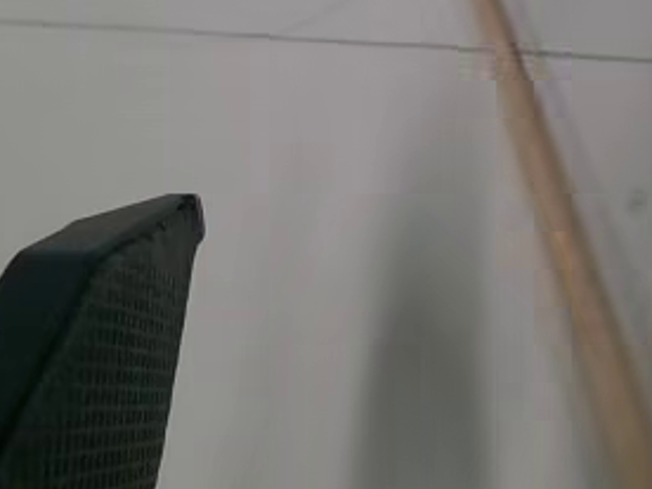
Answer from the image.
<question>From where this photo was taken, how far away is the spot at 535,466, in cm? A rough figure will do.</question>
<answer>14 centimeters</answer>
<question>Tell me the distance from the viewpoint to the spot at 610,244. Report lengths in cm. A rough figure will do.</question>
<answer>16 centimeters</answer>
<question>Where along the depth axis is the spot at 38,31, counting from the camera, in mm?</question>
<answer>228 millimeters</answer>
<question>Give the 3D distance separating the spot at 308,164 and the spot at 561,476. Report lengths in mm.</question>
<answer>78 millimeters</answer>
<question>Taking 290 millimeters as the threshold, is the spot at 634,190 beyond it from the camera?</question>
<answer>no</answer>
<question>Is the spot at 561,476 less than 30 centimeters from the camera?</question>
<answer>yes</answer>
